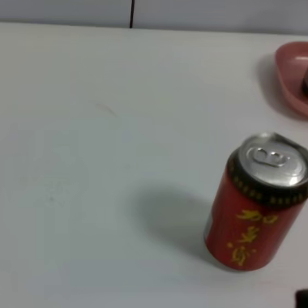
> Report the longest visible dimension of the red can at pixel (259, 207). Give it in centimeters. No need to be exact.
13
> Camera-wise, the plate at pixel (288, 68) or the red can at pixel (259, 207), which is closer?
red can
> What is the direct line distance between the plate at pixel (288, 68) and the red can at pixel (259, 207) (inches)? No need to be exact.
14
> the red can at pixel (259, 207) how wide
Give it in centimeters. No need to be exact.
6
